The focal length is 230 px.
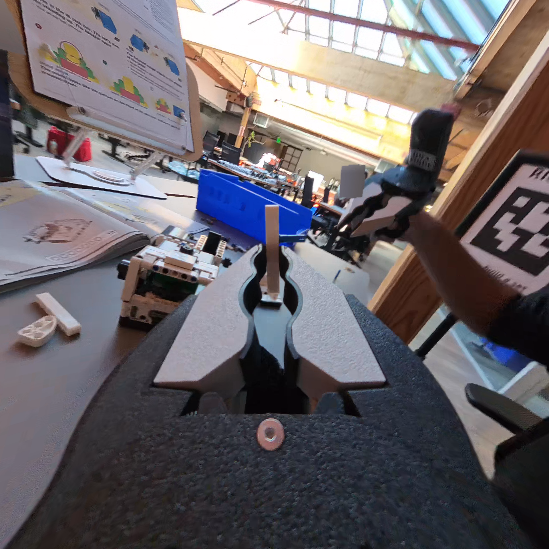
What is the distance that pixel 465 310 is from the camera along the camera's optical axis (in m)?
0.415

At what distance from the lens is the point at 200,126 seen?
0.591m

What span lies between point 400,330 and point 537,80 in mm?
788

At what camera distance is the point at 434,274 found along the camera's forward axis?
1.386 ft

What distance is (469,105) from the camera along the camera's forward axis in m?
4.085

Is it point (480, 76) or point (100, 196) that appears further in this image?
point (480, 76)

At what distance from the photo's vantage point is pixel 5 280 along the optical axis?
0.626ft

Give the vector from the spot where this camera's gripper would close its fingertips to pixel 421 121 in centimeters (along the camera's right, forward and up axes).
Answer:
(18.5, 13.7, 17.9)

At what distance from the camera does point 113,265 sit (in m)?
0.278

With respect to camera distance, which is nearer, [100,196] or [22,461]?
[22,461]

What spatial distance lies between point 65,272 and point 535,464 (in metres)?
0.580

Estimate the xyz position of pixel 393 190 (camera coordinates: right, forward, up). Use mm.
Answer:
(179, 347, 126)

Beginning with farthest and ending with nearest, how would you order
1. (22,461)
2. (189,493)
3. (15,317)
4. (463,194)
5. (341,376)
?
(463,194), (15,317), (22,461), (341,376), (189,493)

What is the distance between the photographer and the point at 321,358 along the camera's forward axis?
71 millimetres

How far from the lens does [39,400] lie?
0.453 feet

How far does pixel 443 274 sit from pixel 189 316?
0.466m

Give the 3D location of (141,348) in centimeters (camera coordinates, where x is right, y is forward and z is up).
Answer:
(-4.2, 7.3, -2.3)

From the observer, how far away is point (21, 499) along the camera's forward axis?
0.105m

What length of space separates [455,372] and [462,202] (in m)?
1.983

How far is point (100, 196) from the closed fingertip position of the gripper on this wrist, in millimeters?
411

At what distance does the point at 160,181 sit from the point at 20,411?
2.444ft

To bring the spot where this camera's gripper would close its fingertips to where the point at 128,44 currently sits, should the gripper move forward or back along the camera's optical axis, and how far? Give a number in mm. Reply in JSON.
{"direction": "forward", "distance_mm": 298}

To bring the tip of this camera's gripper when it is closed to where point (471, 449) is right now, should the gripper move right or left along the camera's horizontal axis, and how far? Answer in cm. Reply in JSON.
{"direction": "right", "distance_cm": 4.4}

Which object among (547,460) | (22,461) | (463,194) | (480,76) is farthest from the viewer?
(480,76)

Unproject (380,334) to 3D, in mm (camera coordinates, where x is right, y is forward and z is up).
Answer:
(36, 79, -20)

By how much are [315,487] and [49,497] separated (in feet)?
0.167

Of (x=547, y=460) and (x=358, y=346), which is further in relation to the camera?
(x=547, y=460)
